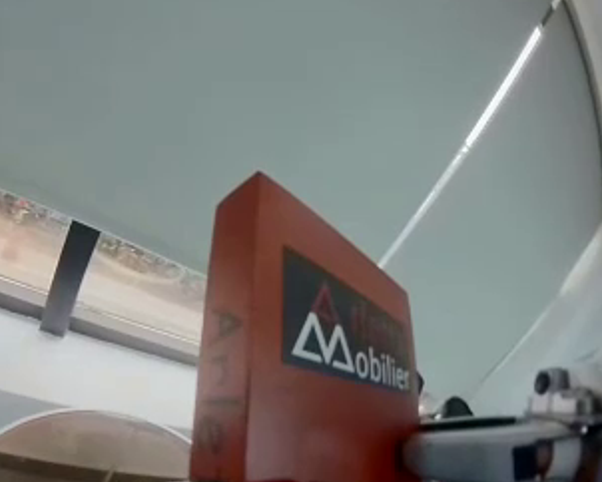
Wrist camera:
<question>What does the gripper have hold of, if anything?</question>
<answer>It is holding a reddish-orange, book-shaped object with a dark label on its front.</answer>
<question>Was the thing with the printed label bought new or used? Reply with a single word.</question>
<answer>Unknown</answer>
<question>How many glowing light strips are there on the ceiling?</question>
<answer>Just one</answer>
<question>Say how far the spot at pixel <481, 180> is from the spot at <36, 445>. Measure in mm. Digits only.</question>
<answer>1550</answer>
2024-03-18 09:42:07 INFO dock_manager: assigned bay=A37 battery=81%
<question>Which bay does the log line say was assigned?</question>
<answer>The log line says bay A37 was assigned.</answer>
